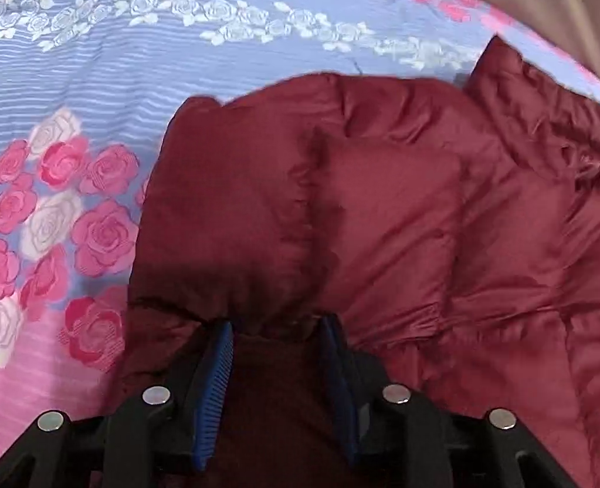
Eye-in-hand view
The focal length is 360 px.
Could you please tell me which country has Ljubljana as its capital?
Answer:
Ljubljana is the capital of Slovenia.
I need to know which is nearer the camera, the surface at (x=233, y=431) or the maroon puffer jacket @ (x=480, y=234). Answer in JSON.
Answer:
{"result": "surface at (x=233, y=431)"}
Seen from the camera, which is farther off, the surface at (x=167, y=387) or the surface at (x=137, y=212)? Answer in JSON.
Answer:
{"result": "surface at (x=137, y=212)"}
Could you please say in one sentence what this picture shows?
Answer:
A dark red, padded garment lies on a floral fabric, with a black two-fingered gripper reaching in from the bottom of the picture.
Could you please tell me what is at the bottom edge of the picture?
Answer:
Black gripper fingers.
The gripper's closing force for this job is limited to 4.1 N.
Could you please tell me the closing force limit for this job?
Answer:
The closing force is limited to 4.1 N.
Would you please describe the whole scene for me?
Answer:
A shiny, dark red padded garment with stitched seams is spread over a blue and pink fabric patterned with roses. Two black gripper fingers with blue ridged inner surfaces and silver-coloured round fittings come in from the bottom. A plain brownish area is visible in the top right corner.
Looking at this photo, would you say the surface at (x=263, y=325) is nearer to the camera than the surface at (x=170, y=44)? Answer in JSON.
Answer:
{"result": true}
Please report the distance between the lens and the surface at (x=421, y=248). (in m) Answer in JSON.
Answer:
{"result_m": 0.133}
